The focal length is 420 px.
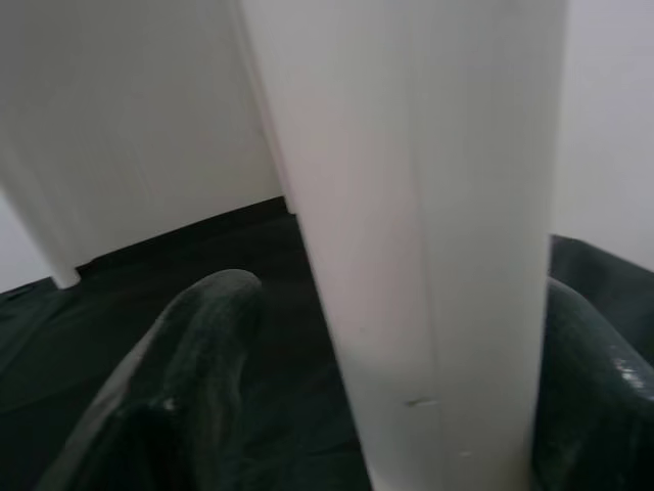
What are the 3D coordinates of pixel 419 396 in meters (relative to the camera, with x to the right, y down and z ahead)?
(0.014, 0.024, 0.062)

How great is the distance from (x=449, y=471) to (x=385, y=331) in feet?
0.09

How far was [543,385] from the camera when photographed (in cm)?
6.5

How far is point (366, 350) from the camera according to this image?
6.4 cm

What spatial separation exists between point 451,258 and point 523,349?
2.0 cm

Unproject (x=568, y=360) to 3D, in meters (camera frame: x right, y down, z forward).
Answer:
(0.036, 0.018, 0.061)

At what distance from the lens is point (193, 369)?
6.1 centimetres

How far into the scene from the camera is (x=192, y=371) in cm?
6.1

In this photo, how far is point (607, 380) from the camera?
2.24 inches

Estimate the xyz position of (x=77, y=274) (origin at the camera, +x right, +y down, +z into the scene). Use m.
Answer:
(-0.346, 0.047, 0.573)

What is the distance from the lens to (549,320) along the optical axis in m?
0.07

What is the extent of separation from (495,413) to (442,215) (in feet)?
0.11

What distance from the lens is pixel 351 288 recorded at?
6.1cm

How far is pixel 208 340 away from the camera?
0.07 metres

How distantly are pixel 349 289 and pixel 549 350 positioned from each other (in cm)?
3.3

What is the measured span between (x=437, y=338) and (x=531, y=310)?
0.051ft

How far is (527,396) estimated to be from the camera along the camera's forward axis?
0.210 ft
